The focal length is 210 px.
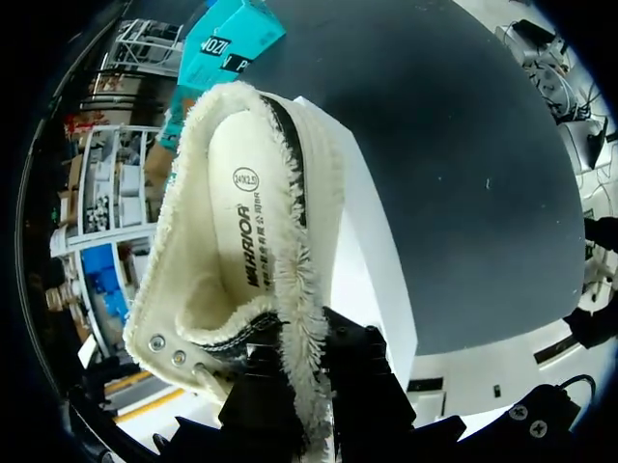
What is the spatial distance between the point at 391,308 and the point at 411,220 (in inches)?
5.24

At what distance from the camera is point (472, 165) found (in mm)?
210

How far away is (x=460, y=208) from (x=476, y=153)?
8.7 cm

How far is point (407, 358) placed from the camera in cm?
21.9

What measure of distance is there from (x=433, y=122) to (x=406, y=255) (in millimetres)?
207

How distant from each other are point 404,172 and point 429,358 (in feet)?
1.04

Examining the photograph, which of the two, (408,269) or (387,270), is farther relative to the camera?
(408,269)

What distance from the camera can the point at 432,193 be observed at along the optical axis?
25.0cm

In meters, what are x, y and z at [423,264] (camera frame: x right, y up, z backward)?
(0.160, -0.041, -0.269)

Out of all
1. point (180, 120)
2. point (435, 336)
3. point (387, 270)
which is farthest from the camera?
point (180, 120)

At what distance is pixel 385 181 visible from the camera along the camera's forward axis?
0.930 ft

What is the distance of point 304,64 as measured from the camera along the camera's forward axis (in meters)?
0.32

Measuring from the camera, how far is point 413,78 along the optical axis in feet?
0.73

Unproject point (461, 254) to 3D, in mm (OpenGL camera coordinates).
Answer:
(209, -25, -237)

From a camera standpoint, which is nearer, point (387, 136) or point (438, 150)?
point (438, 150)

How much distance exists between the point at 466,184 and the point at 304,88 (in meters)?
0.34

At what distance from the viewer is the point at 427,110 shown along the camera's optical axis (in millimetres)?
228

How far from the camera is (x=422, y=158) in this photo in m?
0.25

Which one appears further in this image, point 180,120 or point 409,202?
point 180,120

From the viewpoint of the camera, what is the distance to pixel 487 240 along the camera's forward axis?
0.700 feet

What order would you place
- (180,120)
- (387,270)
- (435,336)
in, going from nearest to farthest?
(387,270) → (435,336) → (180,120)

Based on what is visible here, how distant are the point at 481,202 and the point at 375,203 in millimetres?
160

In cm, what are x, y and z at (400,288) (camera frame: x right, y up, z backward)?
(11.6, -7.1, -25.5)
